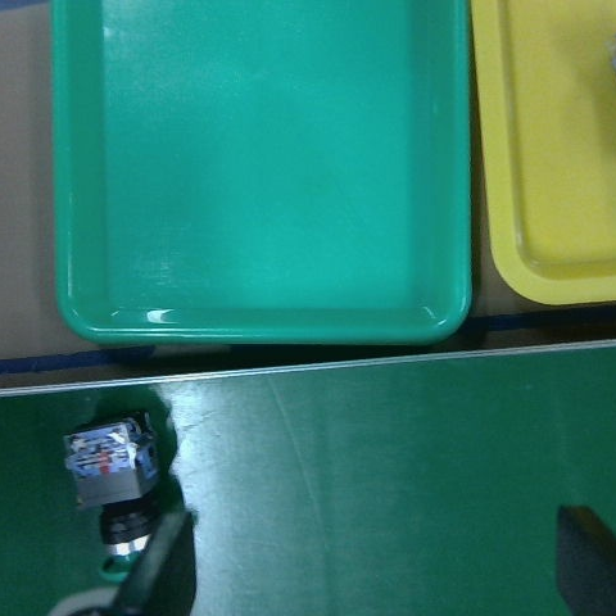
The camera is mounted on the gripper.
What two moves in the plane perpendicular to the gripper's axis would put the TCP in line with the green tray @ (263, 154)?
5.3 centimetres left, 13.0 centimetres up
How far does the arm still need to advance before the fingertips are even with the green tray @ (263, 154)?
Roughly 23.5 centimetres
